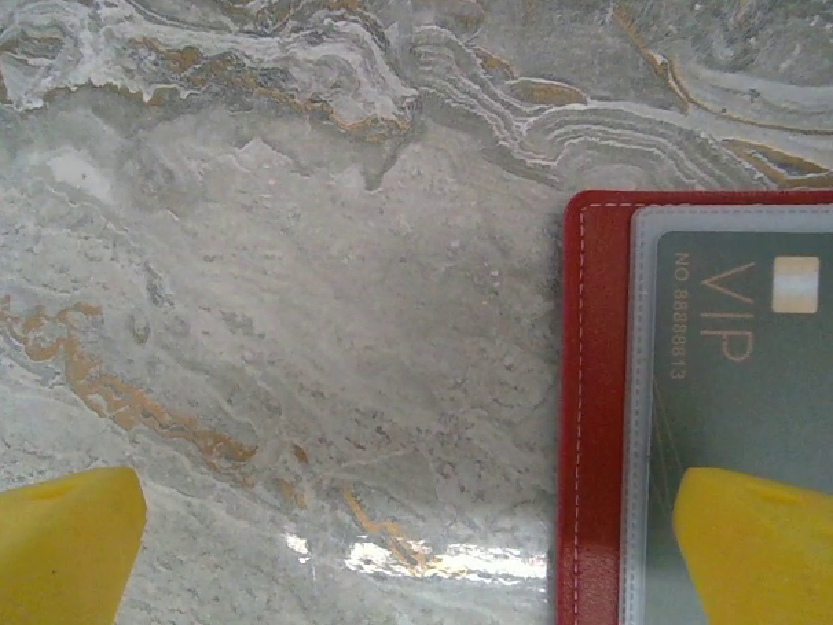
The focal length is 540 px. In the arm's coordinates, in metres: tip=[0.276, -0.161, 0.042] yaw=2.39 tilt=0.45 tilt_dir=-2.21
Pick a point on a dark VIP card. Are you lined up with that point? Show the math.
Dark VIP card: at (742, 298)
Where the gripper would land: (413, 452)
Error right in the image ≈ 0.066 m
Error up in the image ≈ 0.035 m
Image right, in the arm's axes = (cos(yaw), sin(yaw)) = (cos(2.39), sin(2.39)) = (-0.731, 0.683)
Image up, in the arm's axes = (-sin(yaw), cos(yaw)) = (-0.683, -0.731)
Move = error right × image right + error up × image up = 0.066 × (-0.731, 0.683) + 0.035 × (-0.683, -0.731) = (-0.072, 0.019) m
New position = tip + move = (0.276, -0.161) + (-0.072, 0.019) = (0.204, -0.142) m
Distance to move = √((-0.072)² + 0.019²) = 0.074 m
Lined up (within 0.02 m)? 0.074 ≥ 0.02, so no
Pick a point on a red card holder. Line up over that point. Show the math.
Red card holder: at (600, 213)
Where the gripper would land: (413, 452)
Error right in the image ≈ 0.039 m
Error up in the image ≈ 0.052 m
Image right, in the arm's axes = (cos(yaw), sin(yaw)) = (cos(2.39), sin(2.39)) = (-0.731, 0.683)
Image up, in the arm's axes = (-sin(yaw), cos(yaw)) = (-0.683, -0.731)
Move = error right × image right + error up × image up = 0.039 × (-0.731, 0.683) + 0.052 × (-0.683, -0.731) = (-0.064, -0.011) m
New position = tip + move = (0.276, -0.161) + (-0.064, -0.011) = (0.212, -0.172) m
Distance to move = √((-0.064)² + (-0.011)²) = 0.065 m
Lined up to begin with (within 0.02 m)? 0.065 ≥ 0.02, so no
